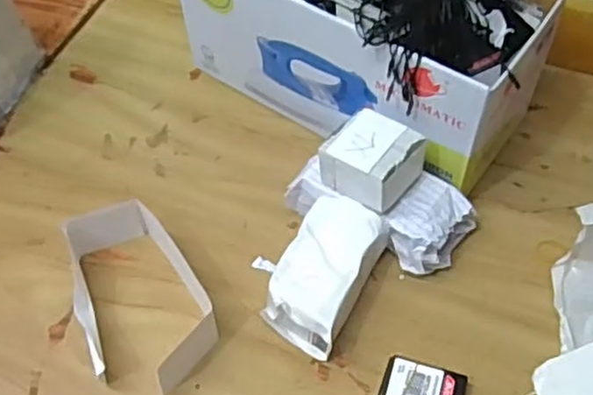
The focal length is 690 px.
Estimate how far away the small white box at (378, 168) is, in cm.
48.6
